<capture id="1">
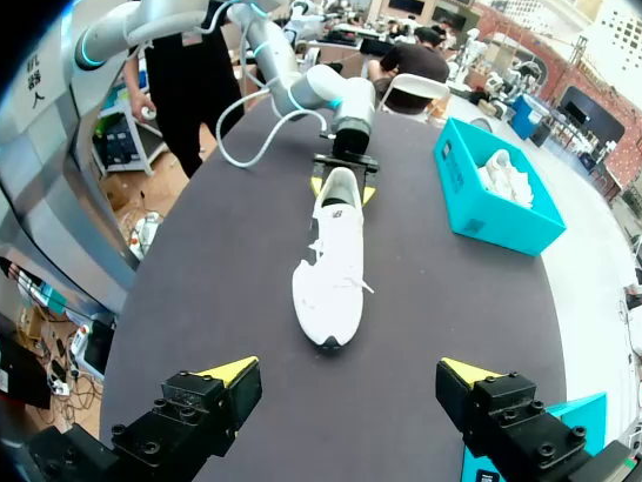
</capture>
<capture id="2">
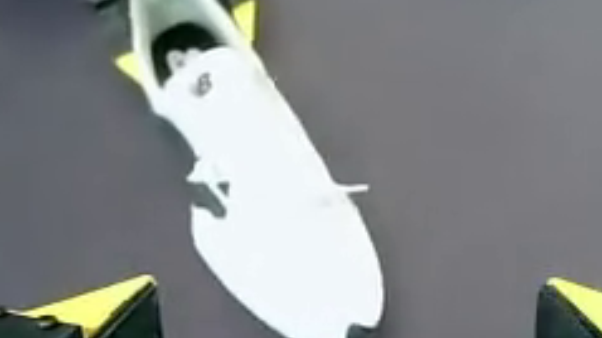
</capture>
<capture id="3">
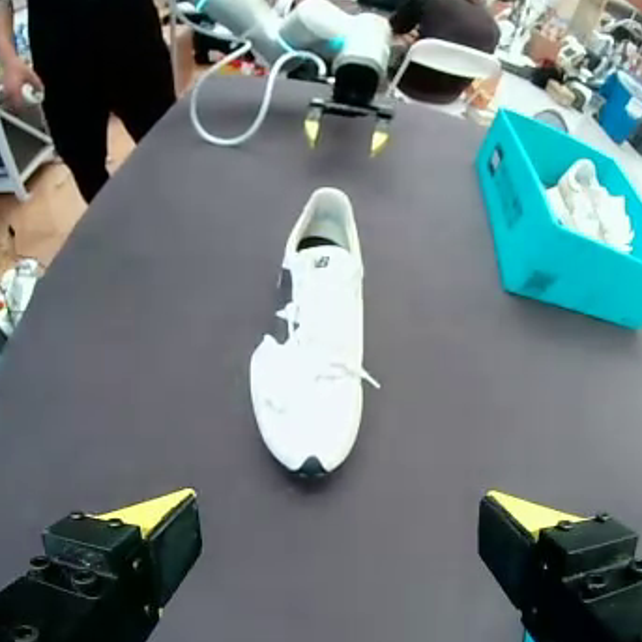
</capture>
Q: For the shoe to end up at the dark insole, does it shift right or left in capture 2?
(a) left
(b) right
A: a
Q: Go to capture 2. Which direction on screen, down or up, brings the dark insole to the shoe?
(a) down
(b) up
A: a
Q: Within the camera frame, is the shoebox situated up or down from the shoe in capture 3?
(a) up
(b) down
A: a
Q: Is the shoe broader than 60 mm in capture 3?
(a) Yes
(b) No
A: a
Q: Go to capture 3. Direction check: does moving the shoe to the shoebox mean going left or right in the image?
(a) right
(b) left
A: a
